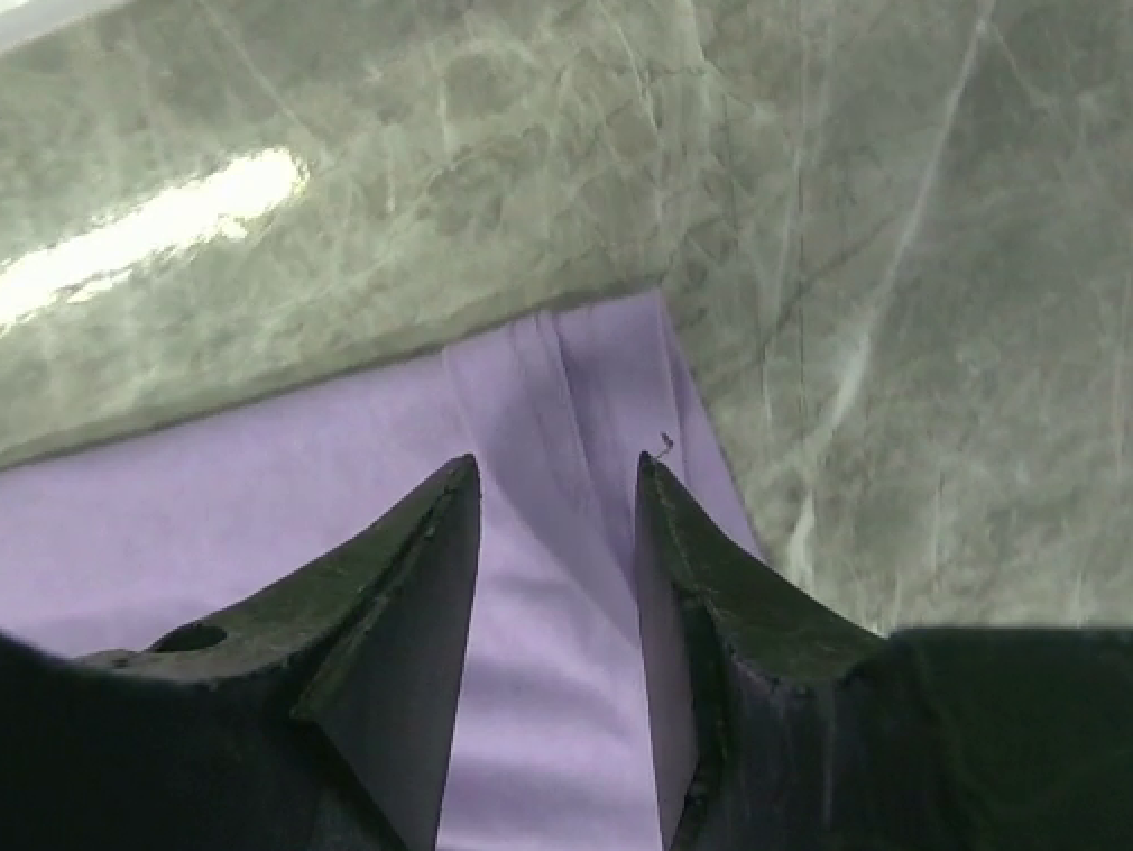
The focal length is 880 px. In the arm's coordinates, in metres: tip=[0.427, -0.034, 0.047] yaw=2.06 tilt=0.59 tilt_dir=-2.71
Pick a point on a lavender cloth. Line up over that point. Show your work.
Lavender cloth: pixel (102, 546)
Where the gripper would land: (556, 419)
Gap right in the picture ~ -0.097 m
Gap up in the picture ~ -0.027 m
Picture right, in the arm's axes = (cos(yaw), sin(yaw)) = (cos(2.06), sin(2.06)) = (-0.470, 0.883)
Picture up, in the arm's axes = (-sin(yaw), cos(yaw)) = (-0.883, -0.470)
Move = gap right * picture right + gap up * picture up = -0.097 * (-0.470, 0.883) + (-0.027) * (-0.883, -0.470) = (0.069, -0.073) m
Goal = tip + move = (0.427, -0.034) + (0.069, -0.073) = (0.496, -0.107) m
Length of the move = sqrt(0.069**2 + (-0.073)**2) = 0.100 m
Lined up before moving (within 0.02 m)? 0.100 >= 0.02, so no
